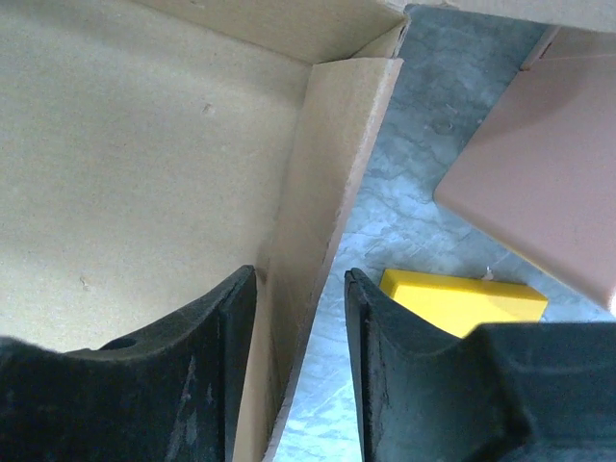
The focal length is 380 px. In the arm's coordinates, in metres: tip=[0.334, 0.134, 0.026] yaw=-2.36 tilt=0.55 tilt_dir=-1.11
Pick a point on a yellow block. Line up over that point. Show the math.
Yellow block: pixel (462, 296)
Where the gripper would land: (301, 253)
Gap right in the picture ≈ 0.074 m
Gap up in the picture ≈ -0.022 m
Picture right, in the arm's axes = (cos(yaw), sin(yaw)) = (cos(-2.36), sin(-2.36)) = (-0.710, -0.704)
Picture up, in the arm's axes = (-sin(yaw), cos(yaw)) = (0.704, -0.710)
Move = gap right × picture right + gap up × picture up = 0.074 × (-0.710, -0.704) + (-0.022) × (0.704, -0.710) = (-0.068, -0.036) m
Goal = tip + move = (0.334, 0.134) + (-0.068, -0.036) = (0.266, 0.098) m
Distance to move = √((-0.068)² + (-0.036)²) = 0.077 m
Lined up before moving (within 0.02 m)? 0.077 ≥ 0.02, so no
